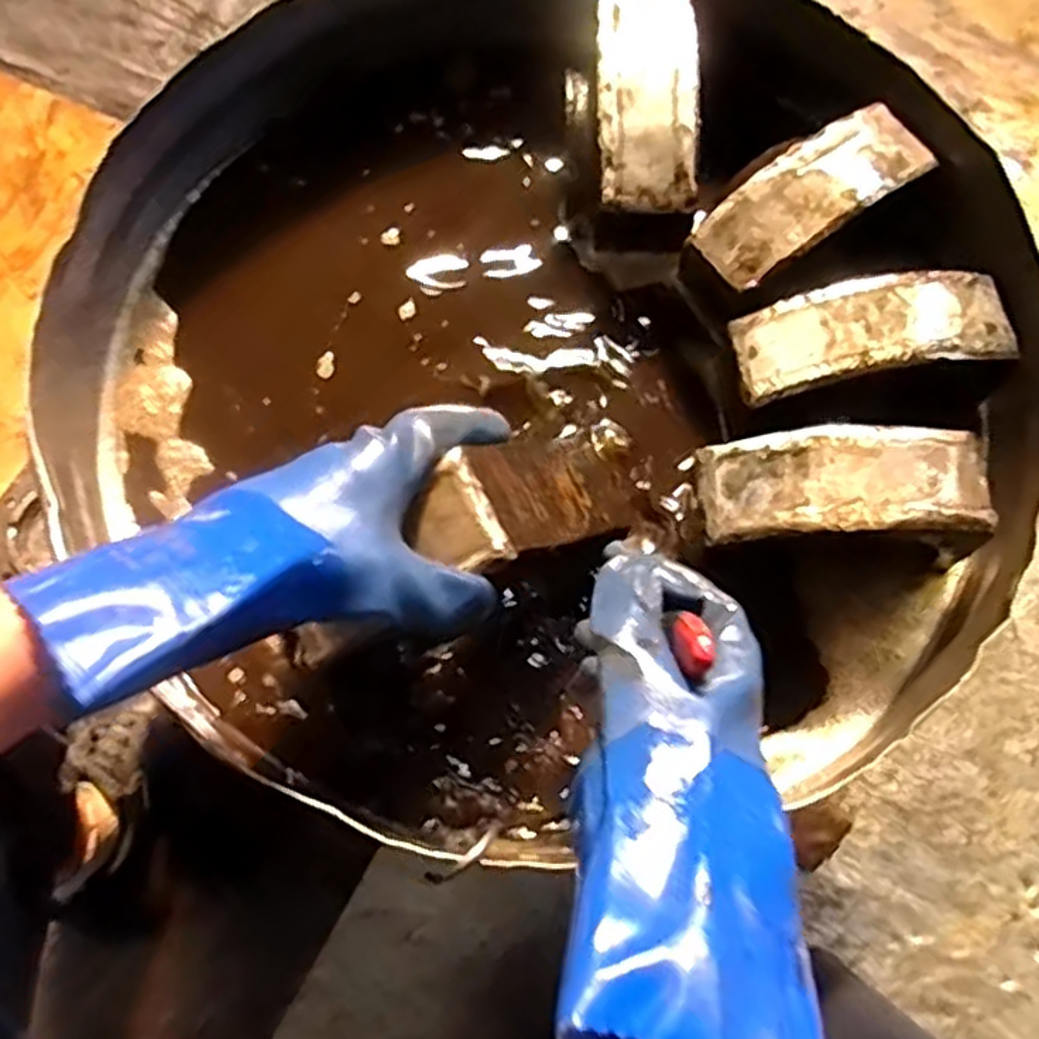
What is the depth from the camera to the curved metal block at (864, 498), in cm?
48.4
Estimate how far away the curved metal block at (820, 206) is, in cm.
54.8
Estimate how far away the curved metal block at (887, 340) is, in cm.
51.3
